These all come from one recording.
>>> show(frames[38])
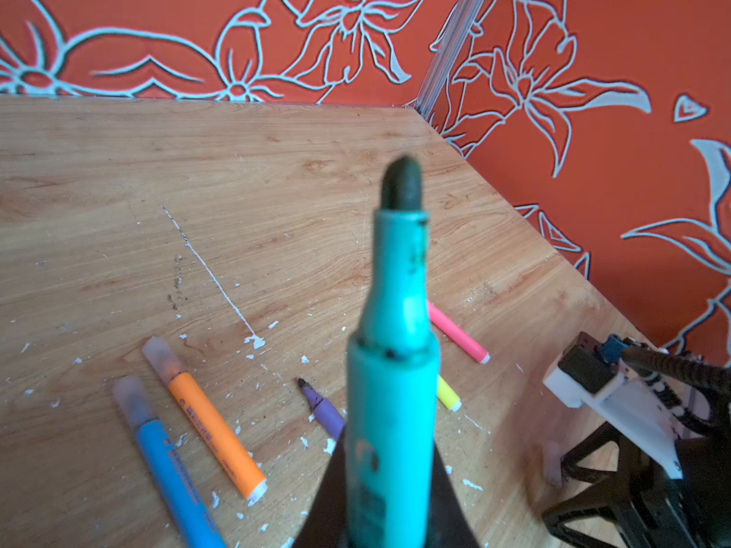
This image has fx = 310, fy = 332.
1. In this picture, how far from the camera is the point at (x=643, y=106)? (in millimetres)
The point at (x=643, y=106) sits about 475 millimetres away.
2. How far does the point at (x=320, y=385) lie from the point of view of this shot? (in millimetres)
About 277 millimetres from the camera.
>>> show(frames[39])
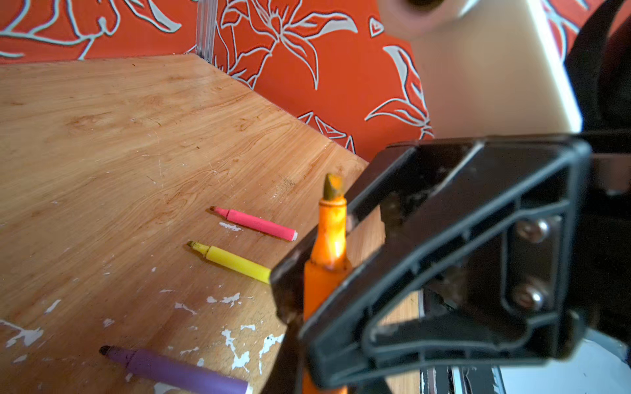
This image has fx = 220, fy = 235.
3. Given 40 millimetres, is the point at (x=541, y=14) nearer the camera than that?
No
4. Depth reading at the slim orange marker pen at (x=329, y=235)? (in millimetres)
Around 62 millimetres.
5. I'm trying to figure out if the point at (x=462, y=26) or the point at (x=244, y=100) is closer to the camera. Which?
The point at (x=462, y=26).
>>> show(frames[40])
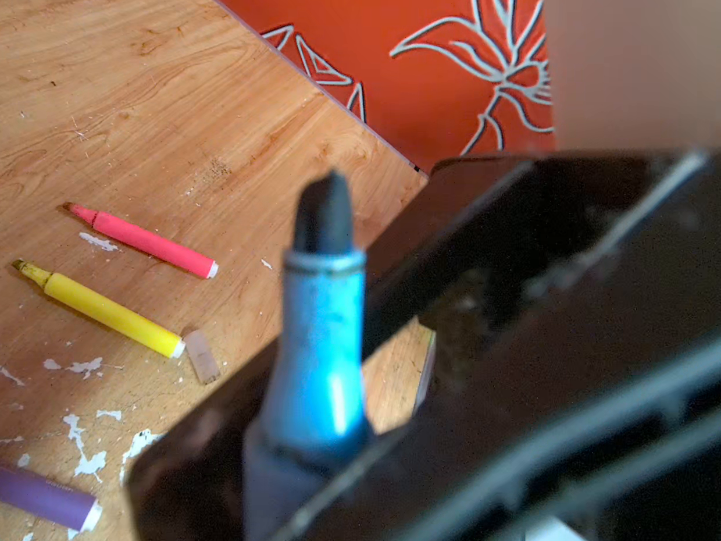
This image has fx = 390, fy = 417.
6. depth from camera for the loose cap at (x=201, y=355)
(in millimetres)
It's roughly 273 millimetres from the lens.
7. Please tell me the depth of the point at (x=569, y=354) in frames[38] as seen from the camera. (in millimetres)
231 millimetres or so.
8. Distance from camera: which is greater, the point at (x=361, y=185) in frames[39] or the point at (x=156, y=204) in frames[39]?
Probably the point at (x=156, y=204) in frames[39].
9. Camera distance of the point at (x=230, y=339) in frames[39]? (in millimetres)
216 millimetres from the camera.
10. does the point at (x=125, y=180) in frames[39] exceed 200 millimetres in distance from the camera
Yes
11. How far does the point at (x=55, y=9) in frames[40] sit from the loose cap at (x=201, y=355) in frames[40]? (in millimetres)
It comes to 371 millimetres.
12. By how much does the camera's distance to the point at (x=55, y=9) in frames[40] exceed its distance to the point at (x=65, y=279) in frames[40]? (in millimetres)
108 millimetres farther.
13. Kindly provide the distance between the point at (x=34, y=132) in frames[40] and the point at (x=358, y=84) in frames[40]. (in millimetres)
Best guess: 453 millimetres.
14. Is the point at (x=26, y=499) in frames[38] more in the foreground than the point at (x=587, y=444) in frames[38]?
Yes
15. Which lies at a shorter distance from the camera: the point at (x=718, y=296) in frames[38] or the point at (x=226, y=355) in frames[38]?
It looks like the point at (x=226, y=355) in frames[38] is nearer.
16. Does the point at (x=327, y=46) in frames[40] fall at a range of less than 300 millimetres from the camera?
No
